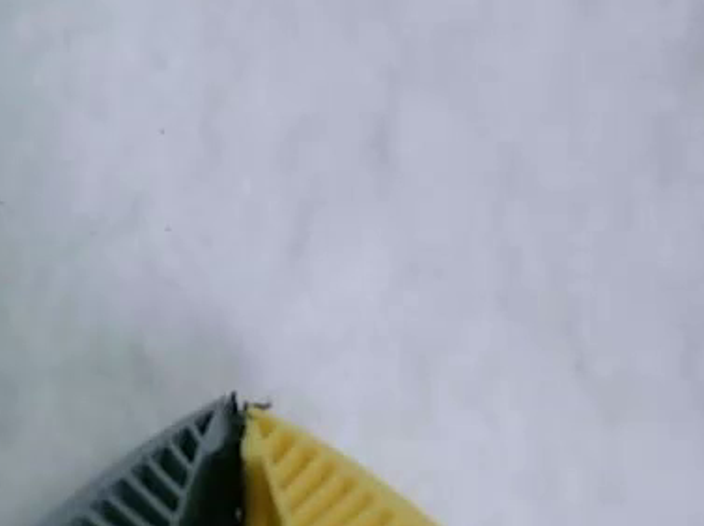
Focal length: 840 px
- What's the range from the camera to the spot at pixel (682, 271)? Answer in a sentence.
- The camera is 0.140 m from the spot at pixel (682, 271).
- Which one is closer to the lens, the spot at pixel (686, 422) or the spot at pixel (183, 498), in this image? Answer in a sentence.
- It's the spot at pixel (183, 498).
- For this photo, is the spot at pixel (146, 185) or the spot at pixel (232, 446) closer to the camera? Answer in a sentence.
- The nearer one is the spot at pixel (232, 446).
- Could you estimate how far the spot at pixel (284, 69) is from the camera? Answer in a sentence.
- I'd estimate 0.147 m.
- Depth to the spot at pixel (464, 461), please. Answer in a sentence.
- The camera is 0.136 m from the spot at pixel (464, 461).
